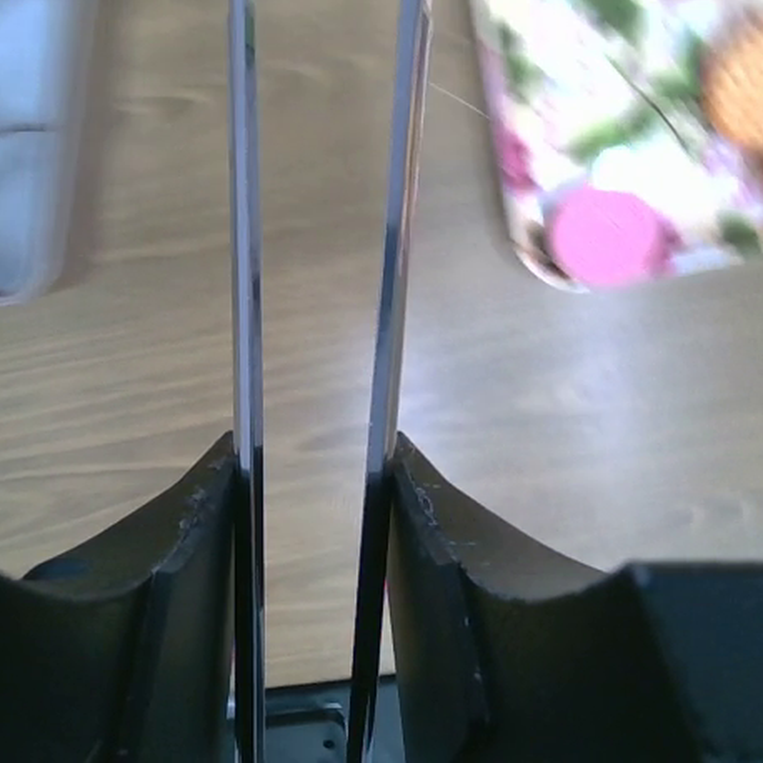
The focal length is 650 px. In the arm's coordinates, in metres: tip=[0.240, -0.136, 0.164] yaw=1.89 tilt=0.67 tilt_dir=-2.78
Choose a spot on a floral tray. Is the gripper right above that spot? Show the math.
Floral tray: pixel (667, 104)
Where the gripper would land: (331, 333)
Gap right in the image ≈ 0.142 m
Gap up in the image ≈ 0.097 m
Image right, in the arm's axes = (cos(yaw), sin(yaw)) = (cos(1.89), sin(1.89)) = (-0.314, 0.949)
Image up, in the arm's axes = (-sin(yaw), cos(yaw)) = (-0.949, -0.314)
Move = gap right * image right + gap up * image up = 0.142 * (-0.314, 0.949) + 0.097 * (-0.949, -0.314) = (-0.137, 0.104) m
Goal = tip + move = (0.240, -0.136) + (-0.137, 0.104) = (0.103, -0.032) m
Distance to move = sqrt((-0.137)^2 + 0.104^2) = 0.172 m
Lined up (within 0.02 m)? 0.172 >= 0.02, so no
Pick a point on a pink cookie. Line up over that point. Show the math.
Pink cookie: pixel (607, 242)
Where the gripper would land: (331, 333)
Gap right in the image ≈ 0.117 m
Gap up in the image ≈ 0.041 m
Image right, in the arm's axes = (cos(yaw), sin(yaw)) = (cos(1.89), sin(1.89)) = (-0.314, 0.949)
Image up, in the arm's axes = (-sin(yaw), cos(yaw)) = (-0.949, -0.314)
Move = gap right * image right + gap up * image up = 0.117 * (-0.314, 0.949) + 0.041 * (-0.949, -0.314) = (-0.076, 0.098) m
Goal = tip + move = (0.240, -0.136) + (-0.076, 0.098) = (0.164, -0.038) m
Distance to move = sqrt((-0.076)^2 + 0.098^2) = 0.124 m
Already lined up (within 0.02 m)? 0.124 >= 0.02, so no
